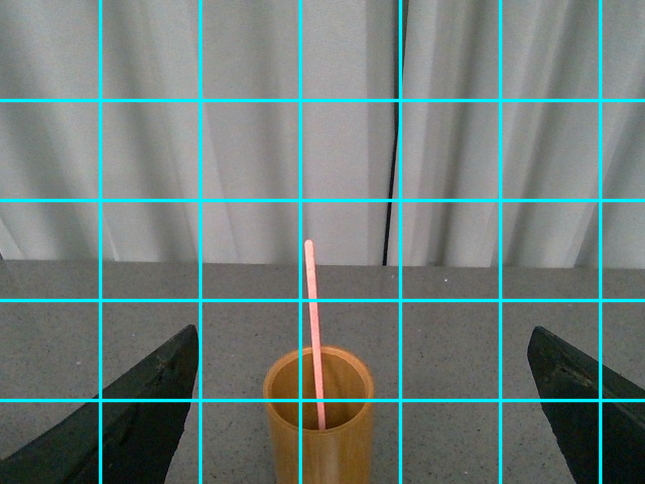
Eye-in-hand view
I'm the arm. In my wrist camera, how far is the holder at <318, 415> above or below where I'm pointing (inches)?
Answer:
down by 8.2
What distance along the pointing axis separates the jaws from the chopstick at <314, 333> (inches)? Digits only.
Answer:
6.2
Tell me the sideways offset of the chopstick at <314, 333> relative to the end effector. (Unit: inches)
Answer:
left by 0.6
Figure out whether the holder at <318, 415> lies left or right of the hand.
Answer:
left
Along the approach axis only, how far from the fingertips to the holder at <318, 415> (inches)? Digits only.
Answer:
5.3
